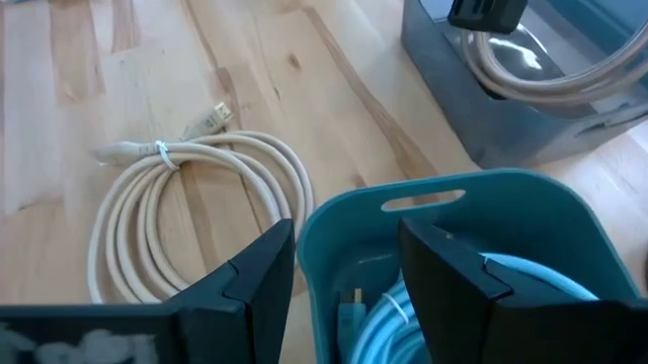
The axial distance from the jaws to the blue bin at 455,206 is 0.082 m.
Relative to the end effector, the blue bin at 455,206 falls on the right.
